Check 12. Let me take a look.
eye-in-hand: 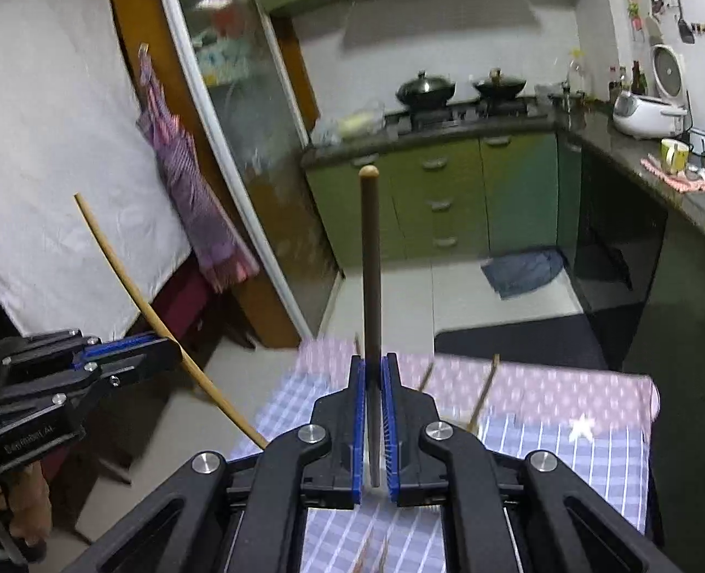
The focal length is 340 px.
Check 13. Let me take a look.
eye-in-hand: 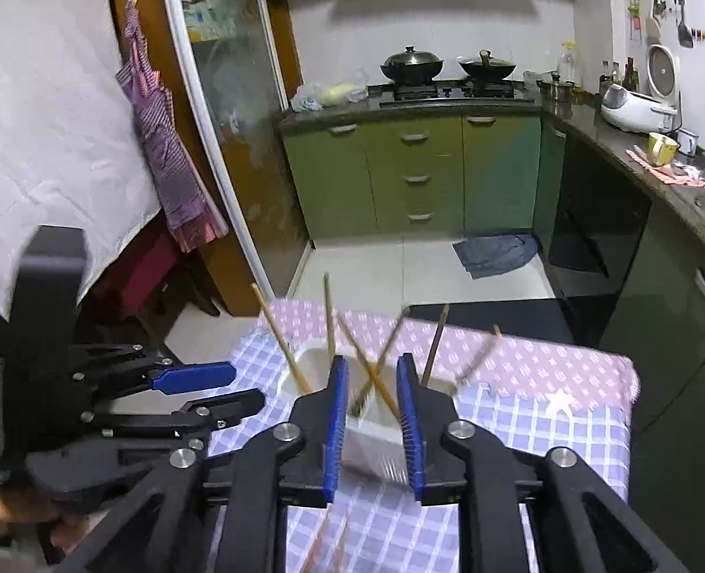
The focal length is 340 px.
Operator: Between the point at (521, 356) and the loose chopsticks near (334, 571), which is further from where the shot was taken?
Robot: the point at (521, 356)
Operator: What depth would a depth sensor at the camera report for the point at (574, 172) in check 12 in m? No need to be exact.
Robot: 1.2 m
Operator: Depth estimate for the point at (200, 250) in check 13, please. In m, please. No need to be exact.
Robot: 1.4 m
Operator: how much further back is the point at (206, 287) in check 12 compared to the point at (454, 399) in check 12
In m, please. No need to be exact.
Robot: 1.0 m
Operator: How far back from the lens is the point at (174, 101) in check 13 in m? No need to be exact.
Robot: 0.9 m
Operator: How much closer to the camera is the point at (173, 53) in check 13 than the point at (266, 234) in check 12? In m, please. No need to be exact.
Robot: 0.5 m
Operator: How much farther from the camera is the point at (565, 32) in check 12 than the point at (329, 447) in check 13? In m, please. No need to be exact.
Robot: 1.2 m
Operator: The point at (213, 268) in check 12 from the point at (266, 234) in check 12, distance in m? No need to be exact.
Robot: 0.3 m
